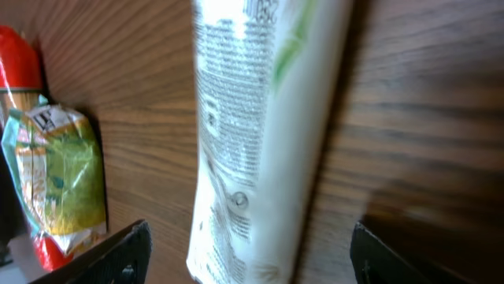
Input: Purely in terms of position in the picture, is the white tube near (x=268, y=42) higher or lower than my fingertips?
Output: Higher.
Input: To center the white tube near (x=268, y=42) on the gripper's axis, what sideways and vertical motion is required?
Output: Right 6 mm, then up 66 mm.
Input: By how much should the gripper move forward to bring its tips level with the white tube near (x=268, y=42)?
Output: Approx. 11 mm.
